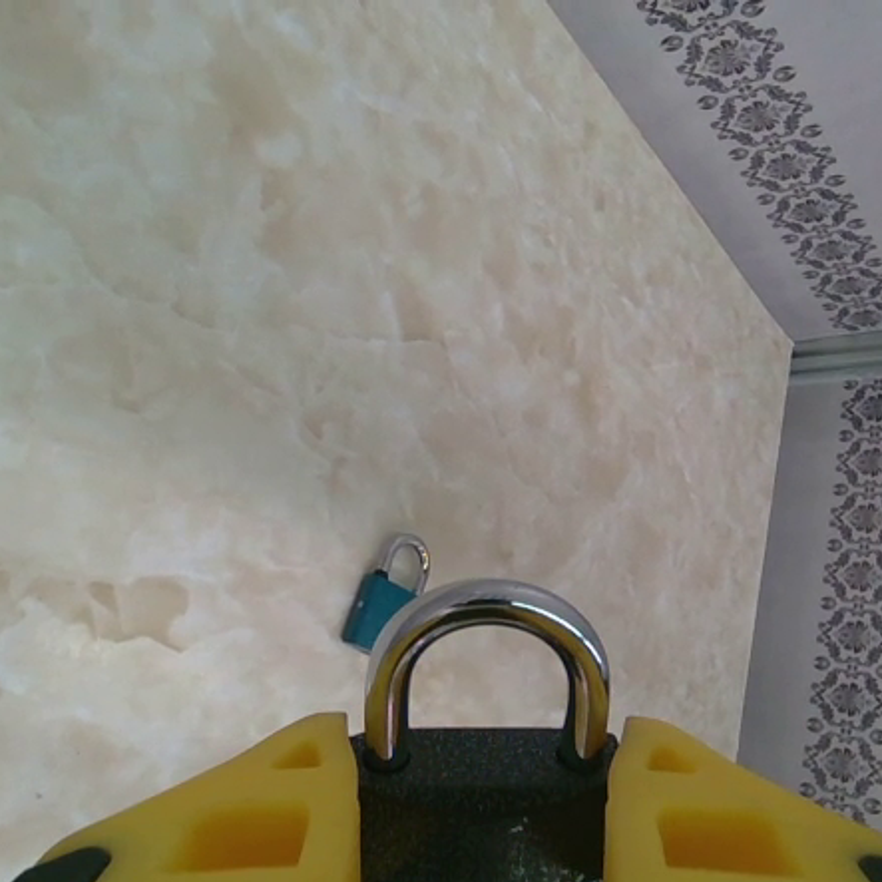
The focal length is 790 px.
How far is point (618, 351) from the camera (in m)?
0.558
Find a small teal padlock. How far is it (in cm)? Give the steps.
Pixel: (379, 598)
Opposite edges: (356, 646), (419, 540)
Apparent span = √((419 − 356)² + (646 − 540)²) = 123 px
True span ≈ 6.3 cm
Depth = focal length × true span / apparent span = 790 × 6.3 / 123 = 40.5 cm
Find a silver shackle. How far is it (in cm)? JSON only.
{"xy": [458, 606], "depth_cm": 8.1}
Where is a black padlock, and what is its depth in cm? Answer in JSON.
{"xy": [480, 821], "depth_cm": 8.6}
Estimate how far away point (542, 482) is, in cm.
48.8
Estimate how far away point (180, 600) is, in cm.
30.9
